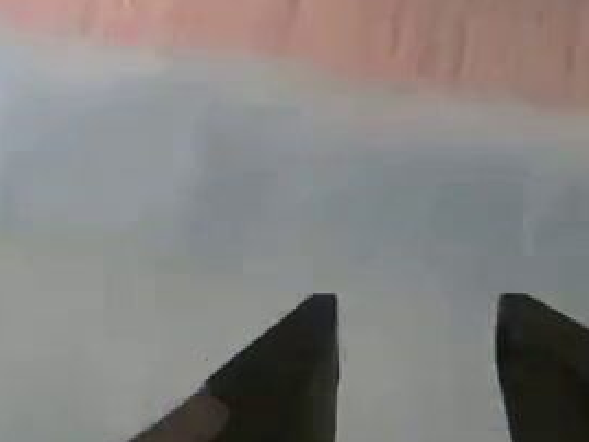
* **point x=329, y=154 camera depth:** 18 centimetres.
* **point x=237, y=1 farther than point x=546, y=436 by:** 10 centimetres.
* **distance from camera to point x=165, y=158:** 17 centimetres.
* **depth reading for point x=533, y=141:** 19 centimetres.
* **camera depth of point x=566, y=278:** 18 centimetres.
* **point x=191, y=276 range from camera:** 17 centimetres.
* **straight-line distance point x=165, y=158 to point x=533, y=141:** 10 centimetres.
